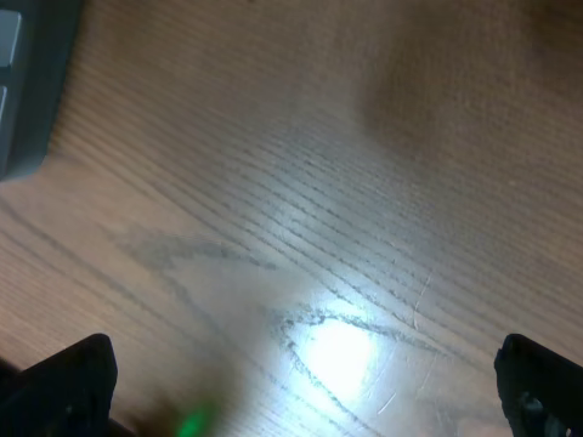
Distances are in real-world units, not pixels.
- What is the direct line distance between the point at [501, 143] and the point at [284, 96]?
- 11 centimetres.
- I want to know how far the point at [249, 89] is from the camera.
- 21 centimetres.
- Tell me the distance between the camera and the point at [501, 143].
- 18 centimetres.
